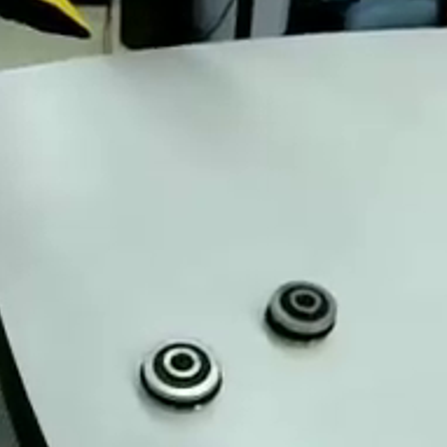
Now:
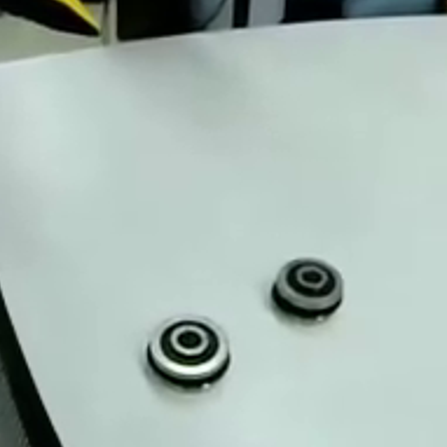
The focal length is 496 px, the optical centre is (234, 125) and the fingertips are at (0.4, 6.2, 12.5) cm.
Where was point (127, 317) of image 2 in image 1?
[122, 335]
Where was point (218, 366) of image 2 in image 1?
[210, 388]
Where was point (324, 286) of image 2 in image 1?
[317, 310]
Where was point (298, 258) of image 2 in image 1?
[292, 282]
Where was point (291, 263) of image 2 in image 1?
[284, 286]
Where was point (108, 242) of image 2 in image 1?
[105, 258]
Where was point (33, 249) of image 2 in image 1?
[31, 257]
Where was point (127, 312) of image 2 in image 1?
[123, 329]
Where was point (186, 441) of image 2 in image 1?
out of view
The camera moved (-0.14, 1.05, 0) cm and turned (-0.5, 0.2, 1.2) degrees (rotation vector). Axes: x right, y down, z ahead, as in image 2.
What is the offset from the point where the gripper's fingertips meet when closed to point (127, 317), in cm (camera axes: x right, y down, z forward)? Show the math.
In image 1: (122, 335)
Lens distortion: too large to triangulate
Estimated depth ≈ 27.4 cm
Right of the camera ≈ -6.3 cm
Down from the camera ≈ 11.4 cm
From the fingertips = (right, down, depth) - fingertips = (-6.3, 11.4, 27.4) - (0.4, 6.2, 12.5) = (-6.7, 5.2, 14.9) cm
Between the fingers? no
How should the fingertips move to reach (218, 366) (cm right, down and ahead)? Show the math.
In image 1: (210, 388)
Lens distortion: too large to triangulate
Estimated depth ≈ 23.2 cm
Right of the camera ≈ -0.8 cm
Down from the camera ≈ 12.3 cm
From the fingertips = (right, down, depth) - fingertips = (-0.8, 12.3, 23.2) - (0.4, 6.2, 12.5) = (-1.2, 6.1, 10.7) cm
Between the fingers? no
